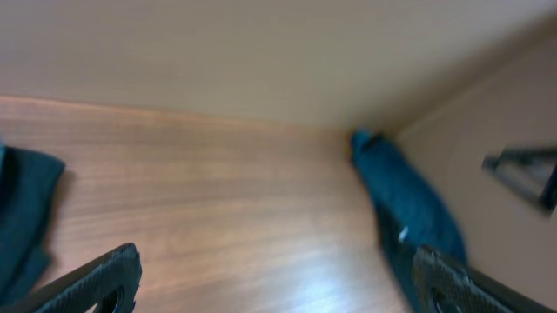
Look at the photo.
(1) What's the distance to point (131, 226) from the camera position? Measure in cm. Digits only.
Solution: 46.9
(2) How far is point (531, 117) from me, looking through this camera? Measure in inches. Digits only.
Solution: 30.7
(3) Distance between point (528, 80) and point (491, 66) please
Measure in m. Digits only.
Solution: 0.107
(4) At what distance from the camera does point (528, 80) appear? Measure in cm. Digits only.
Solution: 79.6
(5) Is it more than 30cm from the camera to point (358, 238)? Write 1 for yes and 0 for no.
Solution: 1
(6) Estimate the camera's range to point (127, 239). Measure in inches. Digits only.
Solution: 17.9
